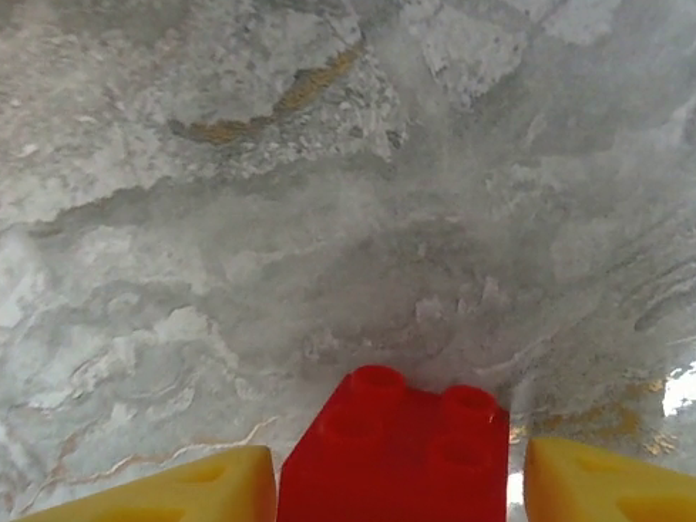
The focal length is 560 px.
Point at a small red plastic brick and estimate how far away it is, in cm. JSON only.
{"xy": [393, 492], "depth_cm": 7.4}
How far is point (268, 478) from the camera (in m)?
0.090
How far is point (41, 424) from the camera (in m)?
0.126
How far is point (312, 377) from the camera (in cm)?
10.8
